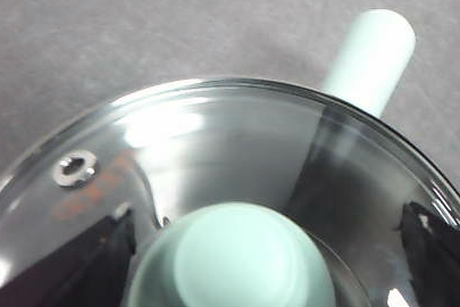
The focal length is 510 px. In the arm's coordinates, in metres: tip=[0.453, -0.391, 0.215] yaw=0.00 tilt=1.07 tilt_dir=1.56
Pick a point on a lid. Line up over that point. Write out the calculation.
Lid: pixel (170, 150)
Going straight down, the gripper lands at: (272, 221)
Gap right in the picture ≈ -0.031 m
Gap up in the picture ≈ 0.038 m
Picture right, in the arm's axes = (cos(yaw), sin(yaw)) = (cos(0.00), sin(0.00)) = (1.000, 0.000)
Picture up, in the arm's axes = (-sin(yaw), cos(yaw)) = (0.000, 1.000)
Move = gap right · picture right + gap up · picture up = -0.031 · (1.000, 0.000) + 0.038 · (0.000, 1.000) = (-0.031, 0.038) m
Target = tip + move = (0.453, -0.391) + (-0.031, 0.038) = (0.422, -0.353) m
Length of the move = √((-0.031)² + 0.038²) = 0.049 m
Lined up already (within 0.02 m)? 0.049 ≥ 0.02, so no
